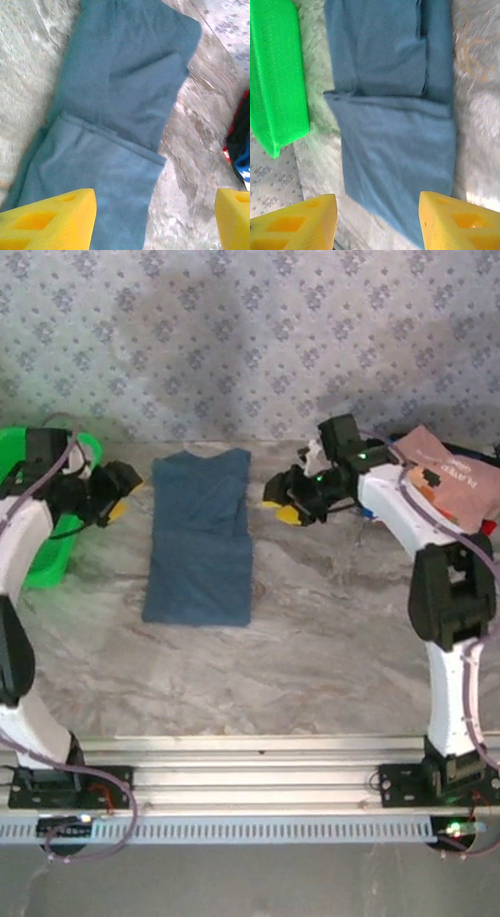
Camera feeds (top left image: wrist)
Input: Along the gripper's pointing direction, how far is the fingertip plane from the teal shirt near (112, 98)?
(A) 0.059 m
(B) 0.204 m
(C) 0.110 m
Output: (B)
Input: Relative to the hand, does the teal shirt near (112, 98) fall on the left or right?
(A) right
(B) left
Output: (B)
